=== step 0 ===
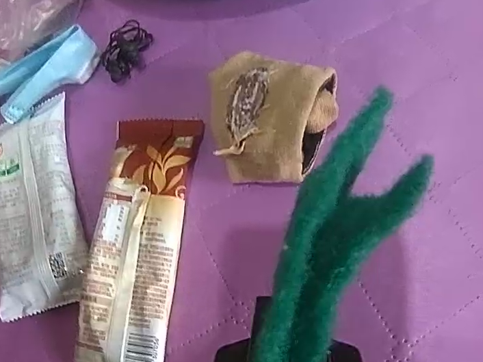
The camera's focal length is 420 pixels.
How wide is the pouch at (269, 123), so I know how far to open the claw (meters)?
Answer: roughly 0.068 m
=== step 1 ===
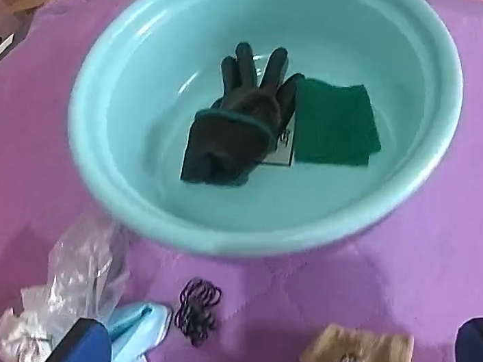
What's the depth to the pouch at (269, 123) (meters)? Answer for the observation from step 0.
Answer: roughly 0.203 m
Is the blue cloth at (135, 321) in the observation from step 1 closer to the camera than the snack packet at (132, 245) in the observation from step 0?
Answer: no
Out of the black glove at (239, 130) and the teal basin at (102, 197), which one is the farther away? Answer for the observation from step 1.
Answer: the black glove
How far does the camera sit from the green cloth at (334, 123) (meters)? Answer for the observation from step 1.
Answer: roughly 0.335 m
